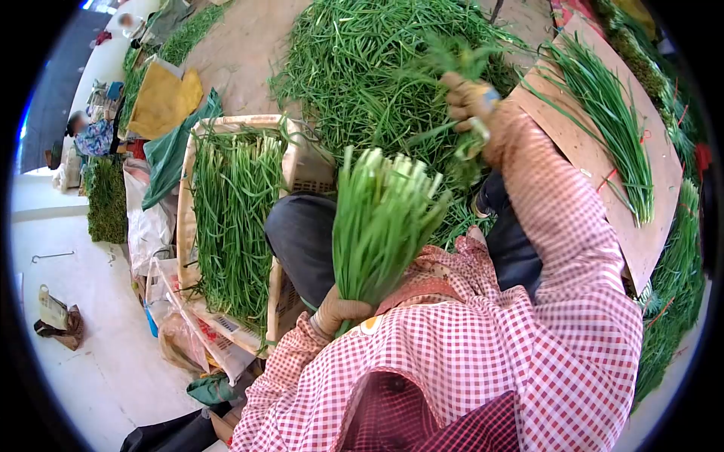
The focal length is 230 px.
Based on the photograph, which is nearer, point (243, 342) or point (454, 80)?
point (454, 80)

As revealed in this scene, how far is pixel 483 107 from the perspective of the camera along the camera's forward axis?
23.4 cm

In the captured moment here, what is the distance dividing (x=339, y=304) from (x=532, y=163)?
323mm

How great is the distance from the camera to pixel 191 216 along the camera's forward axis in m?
0.665

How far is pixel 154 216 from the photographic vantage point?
1.002 meters

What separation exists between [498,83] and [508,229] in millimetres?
601

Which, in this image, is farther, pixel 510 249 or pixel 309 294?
pixel 309 294

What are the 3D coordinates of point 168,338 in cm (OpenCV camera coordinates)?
(-80.8, 48.8, 59.9)

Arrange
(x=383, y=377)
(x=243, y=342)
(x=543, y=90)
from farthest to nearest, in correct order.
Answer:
(x=243, y=342) → (x=543, y=90) → (x=383, y=377)

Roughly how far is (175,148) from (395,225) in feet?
4.097

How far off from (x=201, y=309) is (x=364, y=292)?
0.699 metres

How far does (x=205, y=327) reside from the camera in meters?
0.702

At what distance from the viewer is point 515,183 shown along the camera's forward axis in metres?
0.252

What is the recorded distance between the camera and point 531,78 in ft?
0.922

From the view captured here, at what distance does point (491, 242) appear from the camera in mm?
377

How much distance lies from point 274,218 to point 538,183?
0.422m

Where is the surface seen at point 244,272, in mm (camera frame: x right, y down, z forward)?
(-345, 148, 590)

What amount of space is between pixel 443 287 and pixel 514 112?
25.8 centimetres

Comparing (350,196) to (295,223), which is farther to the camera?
(295,223)

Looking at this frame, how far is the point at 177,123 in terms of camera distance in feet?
3.505

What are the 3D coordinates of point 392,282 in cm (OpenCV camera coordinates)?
(4.1, 9.0, 32.9)

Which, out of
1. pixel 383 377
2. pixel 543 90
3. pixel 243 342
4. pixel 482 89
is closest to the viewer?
pixel 383 377

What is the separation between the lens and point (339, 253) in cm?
34.6
